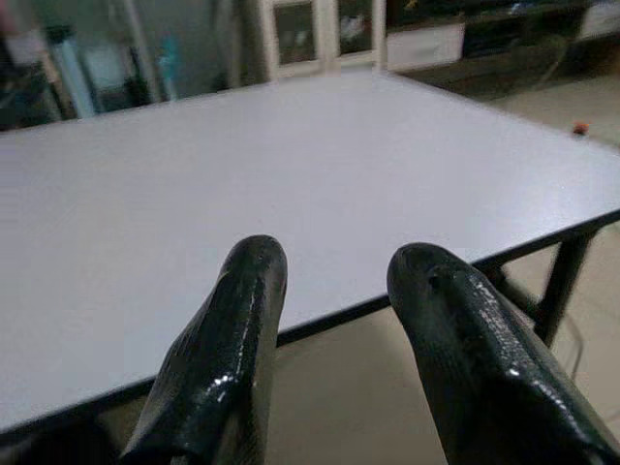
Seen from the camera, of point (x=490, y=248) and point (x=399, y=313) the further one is point (x=490, y=248).
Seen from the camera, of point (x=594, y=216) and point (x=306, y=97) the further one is point (x=306, y=97).
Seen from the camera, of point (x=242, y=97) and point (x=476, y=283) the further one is point (x=242, y=97).
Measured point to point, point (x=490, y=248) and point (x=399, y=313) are 269 millimeters apart.
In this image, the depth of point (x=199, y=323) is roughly 68 millimeters.
